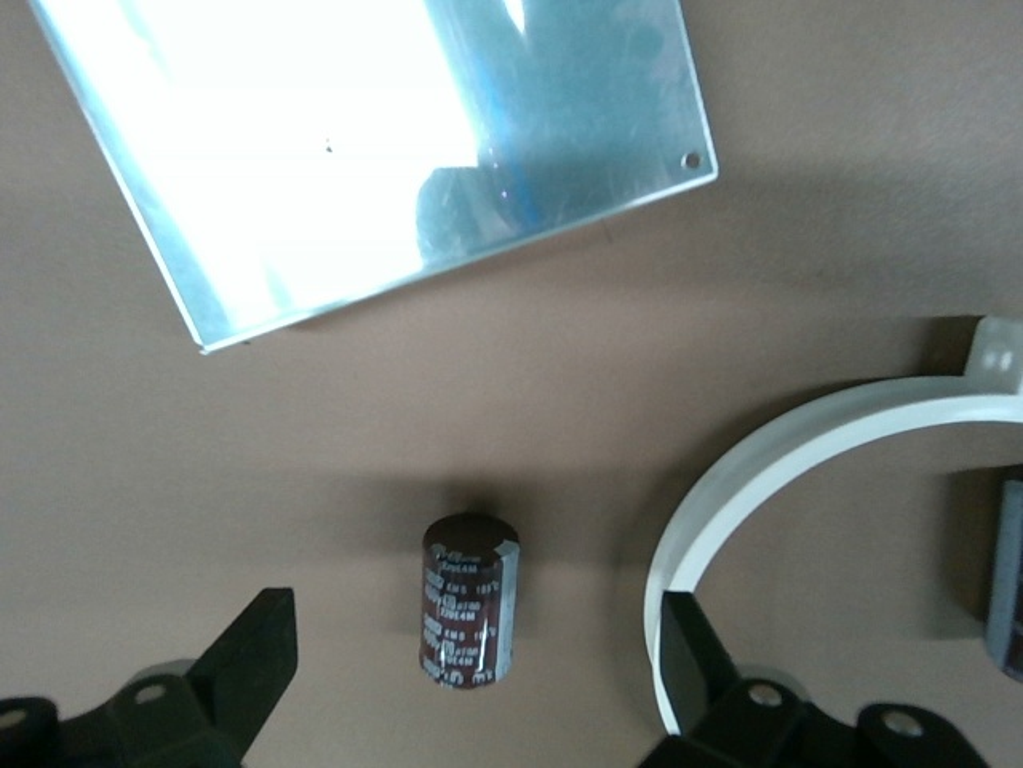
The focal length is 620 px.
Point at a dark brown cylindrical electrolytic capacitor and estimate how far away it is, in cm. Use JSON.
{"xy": [470, 551], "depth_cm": 18.4}
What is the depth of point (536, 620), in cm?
21.7
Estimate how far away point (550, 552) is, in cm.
20.9
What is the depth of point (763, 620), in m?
0.21
